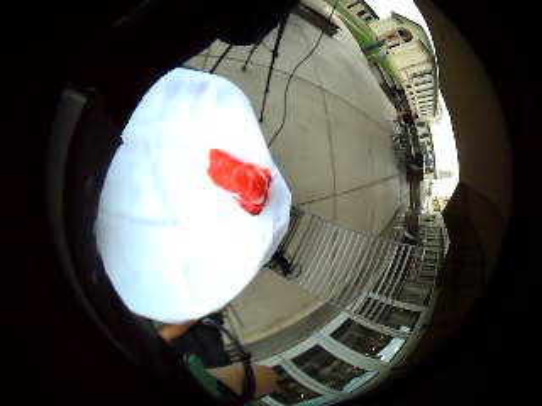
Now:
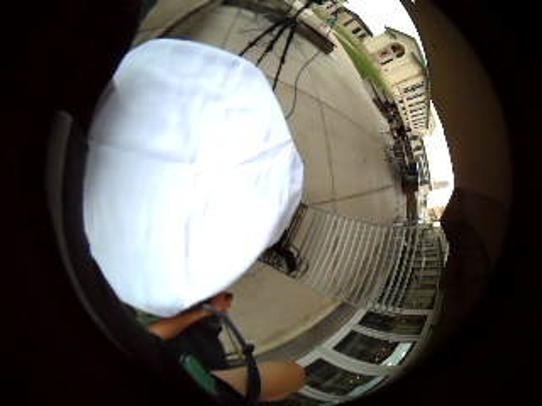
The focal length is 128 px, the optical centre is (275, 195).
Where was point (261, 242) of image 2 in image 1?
[247, 278]
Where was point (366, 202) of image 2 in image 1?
[368, 194]
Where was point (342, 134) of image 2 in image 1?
[346, 124]
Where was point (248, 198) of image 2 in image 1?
[231, 248]
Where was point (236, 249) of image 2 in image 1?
[226, 286]
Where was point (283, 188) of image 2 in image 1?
[267, 231]
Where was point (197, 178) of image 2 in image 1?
[183, 238]
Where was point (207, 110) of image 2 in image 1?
[176, 165]
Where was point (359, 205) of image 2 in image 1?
[361, 198]
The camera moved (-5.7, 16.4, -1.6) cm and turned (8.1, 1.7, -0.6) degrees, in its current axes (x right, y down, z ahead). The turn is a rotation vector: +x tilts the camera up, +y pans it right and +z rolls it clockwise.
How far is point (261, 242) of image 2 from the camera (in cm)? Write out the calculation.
In image 1: (247, 278)
Lens distortion: too large to triangulate
Depth by eye ≈ 29.3 cm
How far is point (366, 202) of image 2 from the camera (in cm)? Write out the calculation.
In image 1: (368, 194)
Lens distortion: too large to triangulate
Depth by eye ≈ 217.4 cm
